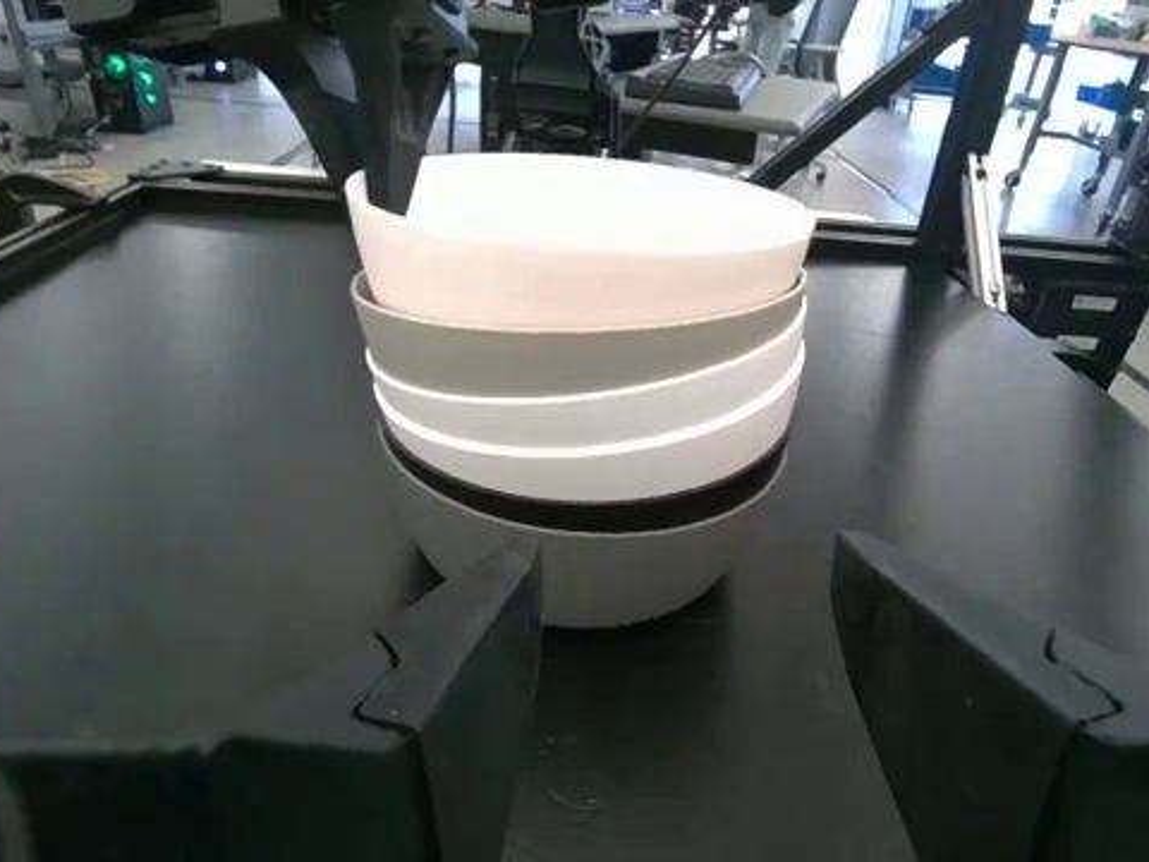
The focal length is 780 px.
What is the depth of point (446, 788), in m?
0.065
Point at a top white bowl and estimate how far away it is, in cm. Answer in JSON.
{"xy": [623, 223], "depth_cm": 30.5}
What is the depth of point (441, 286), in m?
0.205
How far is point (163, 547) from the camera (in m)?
0.311
